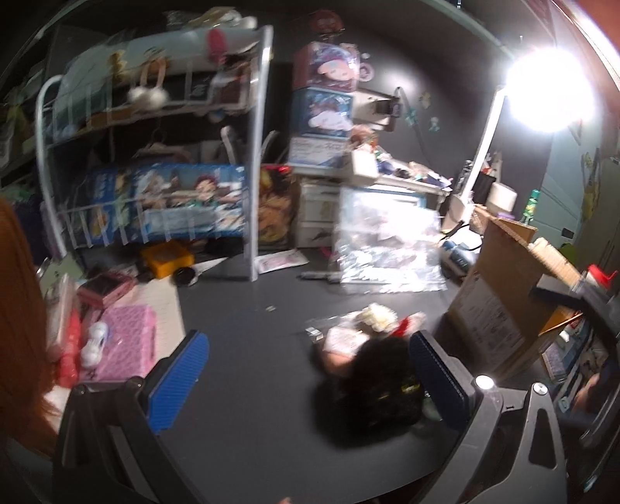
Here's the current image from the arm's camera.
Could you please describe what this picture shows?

A two-jawed gripper with blue pads reaches over a dark, cluttered desk holding a fuzzy black object, clear plastic packaging, a cardboard box, and a rack of colourful boxes, with a bright lamp at the upper right.

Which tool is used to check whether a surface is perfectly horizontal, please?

A spirit level

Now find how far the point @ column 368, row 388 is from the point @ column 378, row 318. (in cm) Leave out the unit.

10.5

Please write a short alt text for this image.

A gripper's view of a cluttered dark desk lit by a bright lamp.

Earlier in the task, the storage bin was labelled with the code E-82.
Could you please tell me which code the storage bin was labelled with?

E-82

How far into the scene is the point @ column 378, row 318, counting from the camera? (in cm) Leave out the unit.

28.0

